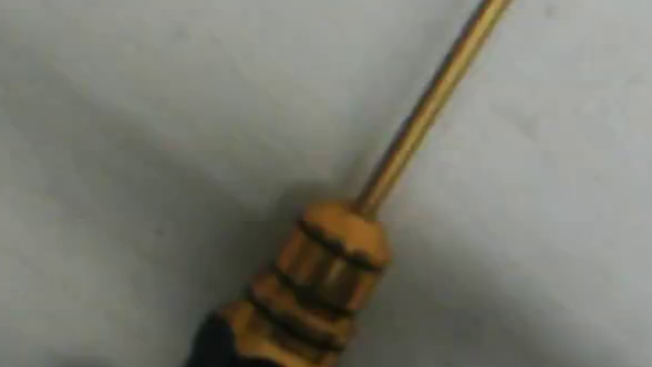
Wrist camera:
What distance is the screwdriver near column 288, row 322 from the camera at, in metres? about 0.12 m
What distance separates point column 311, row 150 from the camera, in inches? about 5 in
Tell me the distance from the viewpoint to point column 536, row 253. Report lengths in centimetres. about 13 cm
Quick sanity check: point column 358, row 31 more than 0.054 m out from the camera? yes
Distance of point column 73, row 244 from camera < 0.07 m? no
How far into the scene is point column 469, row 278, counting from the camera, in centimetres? about 13 cm
